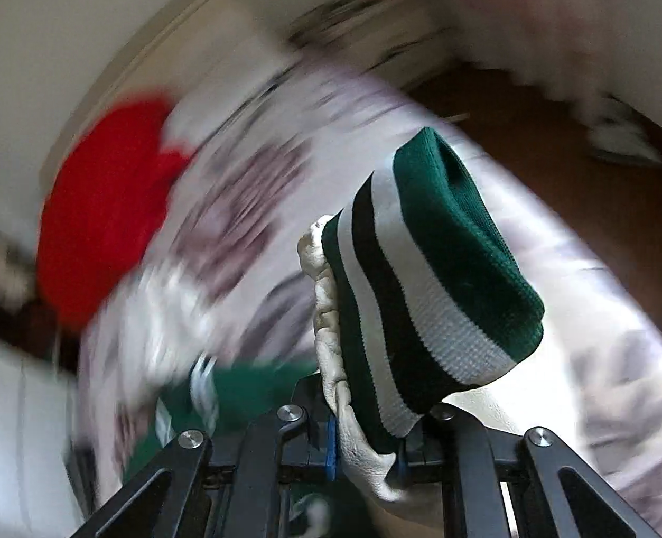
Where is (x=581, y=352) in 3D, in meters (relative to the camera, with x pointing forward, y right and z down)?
(0.234, 0.229, 0.080)

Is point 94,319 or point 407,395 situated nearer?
point 407,395

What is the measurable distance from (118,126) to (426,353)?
4.425 feet

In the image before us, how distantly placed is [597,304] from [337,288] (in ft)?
0.999

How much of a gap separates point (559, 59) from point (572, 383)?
3.329ft

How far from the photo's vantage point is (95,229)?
84.2 centimetres

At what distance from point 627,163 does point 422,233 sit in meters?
1.041

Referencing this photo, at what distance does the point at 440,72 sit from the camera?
3.685ft

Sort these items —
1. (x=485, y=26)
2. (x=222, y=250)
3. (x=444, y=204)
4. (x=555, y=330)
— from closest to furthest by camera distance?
1. (x=444, y=204)
2. (x=555, y=330)
3. (x=222, y=250)
4. (x=485, y=26)

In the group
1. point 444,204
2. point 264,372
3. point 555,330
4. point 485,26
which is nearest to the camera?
point 444,204

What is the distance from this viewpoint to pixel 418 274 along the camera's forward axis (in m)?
0.067

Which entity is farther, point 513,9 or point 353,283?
point 513,9

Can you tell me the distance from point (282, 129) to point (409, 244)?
777 millimetres

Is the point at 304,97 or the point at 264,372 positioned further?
the point at 304,97

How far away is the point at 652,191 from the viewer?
1.814ft

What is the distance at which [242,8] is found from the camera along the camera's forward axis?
99.7 cm

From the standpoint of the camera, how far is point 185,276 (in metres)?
0.660

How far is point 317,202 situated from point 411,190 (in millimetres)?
477

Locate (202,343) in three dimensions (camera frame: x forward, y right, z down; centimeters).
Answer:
(50.3, -21.3, 12.1)

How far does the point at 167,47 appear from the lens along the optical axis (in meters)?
1.012

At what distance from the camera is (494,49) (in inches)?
36.87

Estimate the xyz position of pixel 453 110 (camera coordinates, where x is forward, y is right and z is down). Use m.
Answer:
(1.111, 0.461, -0.621)

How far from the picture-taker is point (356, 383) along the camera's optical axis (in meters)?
0.081
